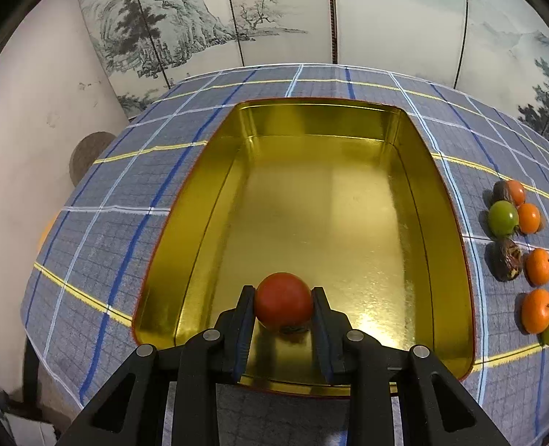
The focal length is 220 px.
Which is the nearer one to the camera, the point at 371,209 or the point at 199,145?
the point at 371,209

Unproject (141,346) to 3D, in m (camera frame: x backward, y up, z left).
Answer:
(-0.064, -0.045, 0.050)

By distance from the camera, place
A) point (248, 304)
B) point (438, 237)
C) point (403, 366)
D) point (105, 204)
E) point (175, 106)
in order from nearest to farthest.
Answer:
point (403, 366)
point (248, 304)
point (438, 237)
point (105, 204)
point (175, 106)

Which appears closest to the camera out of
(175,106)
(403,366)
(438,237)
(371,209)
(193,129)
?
(403,366)

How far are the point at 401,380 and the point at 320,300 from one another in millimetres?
53

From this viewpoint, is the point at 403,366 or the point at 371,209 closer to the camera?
the point at 403,366

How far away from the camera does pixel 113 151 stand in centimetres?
32.0

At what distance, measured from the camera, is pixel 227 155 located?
0.676 feet

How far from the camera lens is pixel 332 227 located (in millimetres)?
167

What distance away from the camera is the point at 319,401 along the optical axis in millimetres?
99

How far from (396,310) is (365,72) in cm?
48.2

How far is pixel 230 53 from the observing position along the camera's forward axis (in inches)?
33.98

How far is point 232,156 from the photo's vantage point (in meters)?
0.22

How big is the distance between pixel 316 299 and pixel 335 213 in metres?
0.09

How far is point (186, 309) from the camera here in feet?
0.46

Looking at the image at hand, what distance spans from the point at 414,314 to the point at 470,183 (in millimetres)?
176

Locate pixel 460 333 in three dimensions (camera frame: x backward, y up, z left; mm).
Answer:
(-77, -58, -99)

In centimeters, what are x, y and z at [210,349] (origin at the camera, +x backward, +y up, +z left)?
(-6.7, -4.4, 2.3)

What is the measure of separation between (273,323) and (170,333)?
0.08 meters

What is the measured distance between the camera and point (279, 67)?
1.429 ft

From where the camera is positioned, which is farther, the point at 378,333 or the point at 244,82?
the point at 244,82

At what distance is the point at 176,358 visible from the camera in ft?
0.22

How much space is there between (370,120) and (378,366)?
22.1 cm
